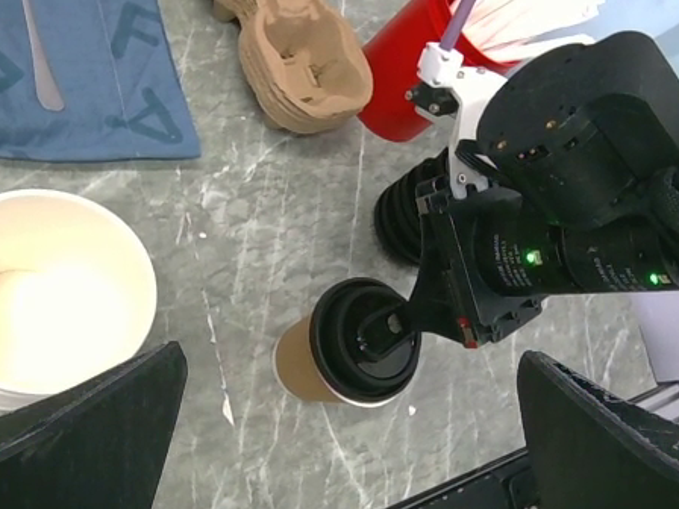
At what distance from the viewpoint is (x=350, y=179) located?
584 millimetres

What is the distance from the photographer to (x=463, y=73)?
0.328m

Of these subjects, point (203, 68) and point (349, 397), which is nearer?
point (349, 397)

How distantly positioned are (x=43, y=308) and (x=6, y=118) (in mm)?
172

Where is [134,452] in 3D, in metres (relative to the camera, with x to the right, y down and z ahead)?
(-0.041, 0.040, 0.119)

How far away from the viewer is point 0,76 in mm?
433

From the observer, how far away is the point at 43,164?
1.427ft

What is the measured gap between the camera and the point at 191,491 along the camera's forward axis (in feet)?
1.376

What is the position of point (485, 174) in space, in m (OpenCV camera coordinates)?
(0.082, -0.044, 0.332)

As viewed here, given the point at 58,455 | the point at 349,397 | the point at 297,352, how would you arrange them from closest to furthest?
the point at 58,455
the point at 349,397
the point at 297,352

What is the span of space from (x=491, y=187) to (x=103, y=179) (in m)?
0.288

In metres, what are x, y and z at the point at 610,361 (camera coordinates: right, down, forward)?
(0.345, 0.136, 0.729)

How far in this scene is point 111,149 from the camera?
45.4 centimetres

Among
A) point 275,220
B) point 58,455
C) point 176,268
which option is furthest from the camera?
point 275,220

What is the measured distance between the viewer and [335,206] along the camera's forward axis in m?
0.565

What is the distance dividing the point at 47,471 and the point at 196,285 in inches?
15.16

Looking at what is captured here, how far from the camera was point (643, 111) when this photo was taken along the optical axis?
202mm

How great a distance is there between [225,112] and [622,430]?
1.604ft

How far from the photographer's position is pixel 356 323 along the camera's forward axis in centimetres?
40.6

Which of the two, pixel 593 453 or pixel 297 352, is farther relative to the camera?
pixel 297 352

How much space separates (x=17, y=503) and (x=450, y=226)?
0.263 metres

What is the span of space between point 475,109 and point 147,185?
272 mm

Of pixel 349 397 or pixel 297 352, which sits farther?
pixel 297 352
